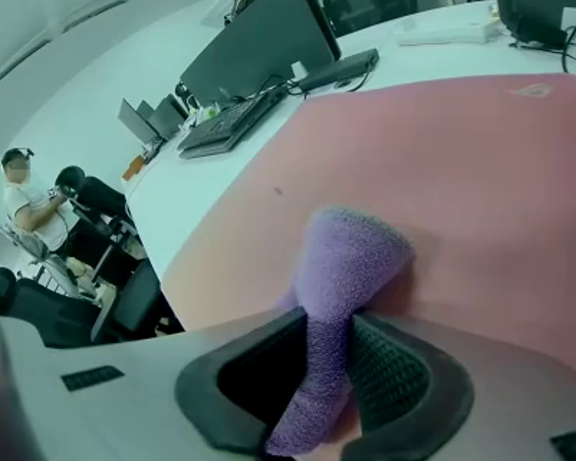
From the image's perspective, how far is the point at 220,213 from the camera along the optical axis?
1.005 ft

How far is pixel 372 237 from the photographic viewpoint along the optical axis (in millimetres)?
98

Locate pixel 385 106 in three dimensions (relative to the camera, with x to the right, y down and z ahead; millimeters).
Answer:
(122, -159, 232)

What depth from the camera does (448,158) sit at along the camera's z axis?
0.142 meters

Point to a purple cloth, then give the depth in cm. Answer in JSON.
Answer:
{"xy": [336, 283], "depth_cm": 10.0}

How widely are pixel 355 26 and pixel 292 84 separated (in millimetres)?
778

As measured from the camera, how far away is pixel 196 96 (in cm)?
93.7

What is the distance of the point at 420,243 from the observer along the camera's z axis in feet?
0.413

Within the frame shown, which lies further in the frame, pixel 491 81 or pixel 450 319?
pixel 491 81

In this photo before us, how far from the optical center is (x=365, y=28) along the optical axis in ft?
2.508

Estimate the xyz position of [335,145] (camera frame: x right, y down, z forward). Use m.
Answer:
(0.055, -0.102, 0.243)

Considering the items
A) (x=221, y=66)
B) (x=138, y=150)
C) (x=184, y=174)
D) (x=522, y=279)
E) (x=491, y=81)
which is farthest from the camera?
(x=138, y=150)

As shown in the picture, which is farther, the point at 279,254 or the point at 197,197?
the point at 197,197

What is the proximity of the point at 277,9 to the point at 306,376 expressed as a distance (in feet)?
2.166

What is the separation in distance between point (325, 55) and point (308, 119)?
272 mm

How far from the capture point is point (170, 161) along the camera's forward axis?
876mm

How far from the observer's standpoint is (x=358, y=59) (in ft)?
1.150

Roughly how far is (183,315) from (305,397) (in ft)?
0.568
